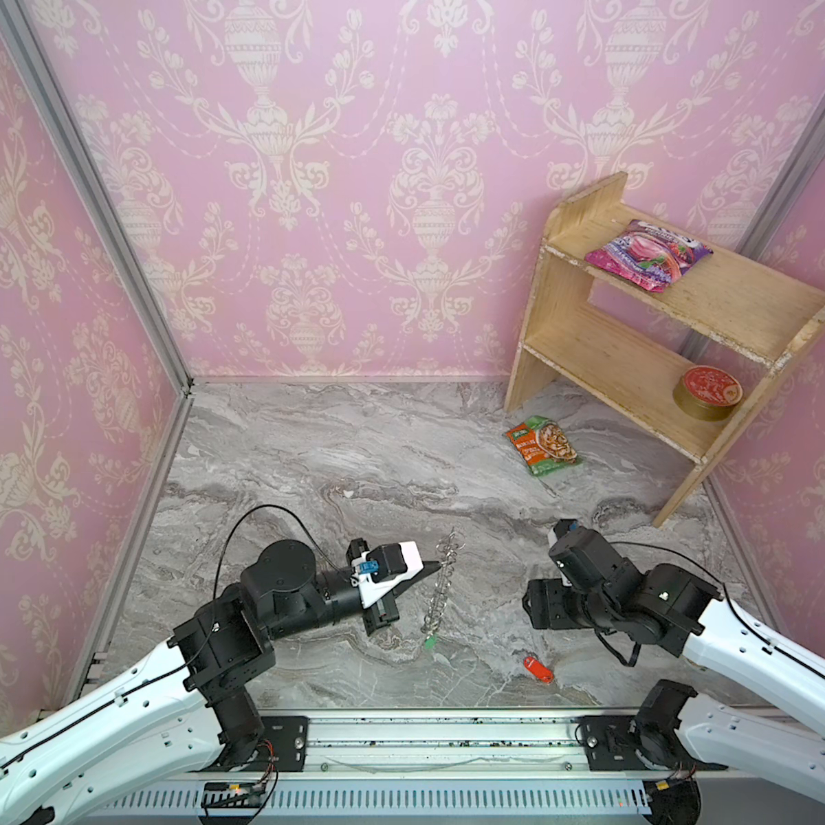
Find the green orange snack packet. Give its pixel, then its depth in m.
(540, 443), 1.103 m
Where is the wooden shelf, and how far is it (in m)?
(673, 337), 1.175 m
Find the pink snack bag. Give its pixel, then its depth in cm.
(652, 257), 76.1 cm
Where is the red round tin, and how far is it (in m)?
(705, 394), 0.863 m
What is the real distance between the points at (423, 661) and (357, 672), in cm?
10.8
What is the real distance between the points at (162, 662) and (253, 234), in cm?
78.4
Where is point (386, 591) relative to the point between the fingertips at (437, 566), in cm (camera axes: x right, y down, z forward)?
-5.9, 0.2, -9.3
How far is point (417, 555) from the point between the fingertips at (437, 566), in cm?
11.2
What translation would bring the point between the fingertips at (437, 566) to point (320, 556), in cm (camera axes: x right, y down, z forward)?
-12.4, -4.2, -12.0
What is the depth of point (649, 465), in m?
1.073
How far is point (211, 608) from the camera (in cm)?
52.6
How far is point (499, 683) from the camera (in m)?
0.803
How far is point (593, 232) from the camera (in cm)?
86.1
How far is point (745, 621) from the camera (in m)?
0.501
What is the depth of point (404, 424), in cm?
114.9
